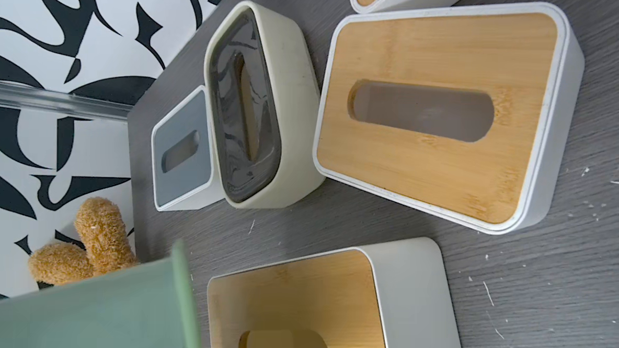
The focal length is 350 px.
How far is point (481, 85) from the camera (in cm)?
21.4
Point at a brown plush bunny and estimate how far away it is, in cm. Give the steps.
Pixel: (58, 263)
Edge pixels: (32, 254), (125, 228)
Size in pixels = sqrt((125 - 32)^2 + (254 - 228)^2) = 97 px
True size: about 17.1 cm
Distance = focal length * true size / size in pixels = 350 * 17.1 / 97 = 61.7 cm
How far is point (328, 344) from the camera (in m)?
0.235
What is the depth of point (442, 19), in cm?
23.2
